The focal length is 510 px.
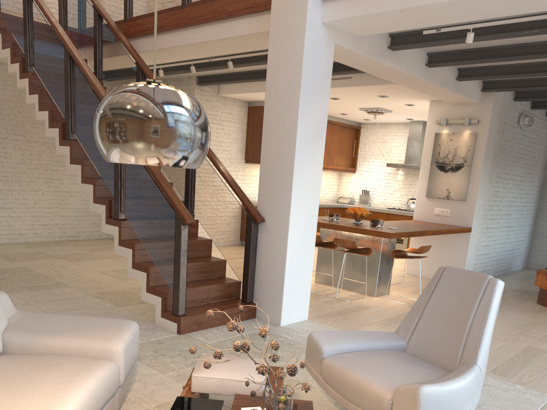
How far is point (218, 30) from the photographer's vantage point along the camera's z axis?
19.4 ft

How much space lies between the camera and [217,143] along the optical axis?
9.87 metres

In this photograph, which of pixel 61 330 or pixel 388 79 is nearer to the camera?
pixel 61 330

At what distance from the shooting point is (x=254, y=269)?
5.23 meters

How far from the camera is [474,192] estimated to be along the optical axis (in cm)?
796

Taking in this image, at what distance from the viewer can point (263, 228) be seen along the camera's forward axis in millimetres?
5185

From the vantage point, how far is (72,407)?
217cm

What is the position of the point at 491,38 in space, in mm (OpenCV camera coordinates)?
(2063, -1548, 5192)

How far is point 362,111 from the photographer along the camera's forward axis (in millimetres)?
10503

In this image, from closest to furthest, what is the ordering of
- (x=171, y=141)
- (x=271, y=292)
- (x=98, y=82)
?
(x=171, y=141) < (x=271, y=292) < (x=98, y=82)

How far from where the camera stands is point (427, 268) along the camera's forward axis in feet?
27.6

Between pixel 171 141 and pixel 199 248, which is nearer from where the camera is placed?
pixel 171 141

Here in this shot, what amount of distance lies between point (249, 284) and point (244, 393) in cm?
258

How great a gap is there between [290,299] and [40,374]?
2.99 meters

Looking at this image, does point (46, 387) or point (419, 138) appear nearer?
point (46, 387)

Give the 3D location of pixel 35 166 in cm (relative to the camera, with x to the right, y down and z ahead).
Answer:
(-408, -64, 891)

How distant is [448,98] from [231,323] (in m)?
6.65

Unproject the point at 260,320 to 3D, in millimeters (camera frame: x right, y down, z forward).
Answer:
(-134, 1192, 5187)

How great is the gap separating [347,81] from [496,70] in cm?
203

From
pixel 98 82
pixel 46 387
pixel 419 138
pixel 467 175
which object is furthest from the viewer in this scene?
pixel 419 138

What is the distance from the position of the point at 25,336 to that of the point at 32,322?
0.57ft

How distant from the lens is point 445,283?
327cm

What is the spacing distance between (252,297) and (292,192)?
3.89ft
